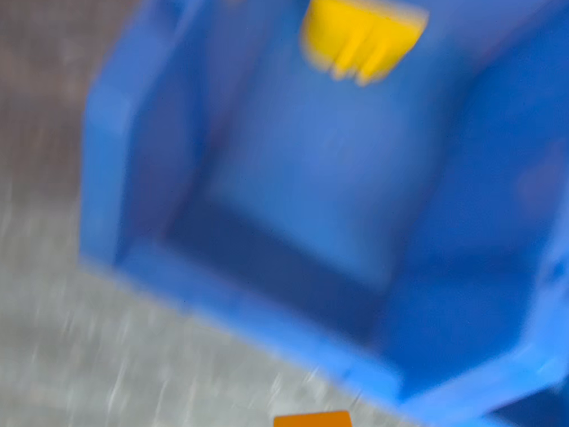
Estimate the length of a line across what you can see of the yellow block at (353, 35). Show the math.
True span: about 6.0 cm
Endpoints: (303, 19), (406, 53)
Apparent span = sqrt((406 - 303)^2 + (53 - 19)^2) = 108 px
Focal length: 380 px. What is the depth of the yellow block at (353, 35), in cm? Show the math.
Depth = focal length * true span / apparent span = 380 * 6.0 / 108 = 21.1 cm
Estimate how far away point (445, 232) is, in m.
0.205
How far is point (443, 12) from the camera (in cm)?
24.2
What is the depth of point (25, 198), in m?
0.179
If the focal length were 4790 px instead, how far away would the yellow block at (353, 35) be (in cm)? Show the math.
Depth = focal length * true span / apparent span = 4790 * 6.0 / 108 = 266.1 cm
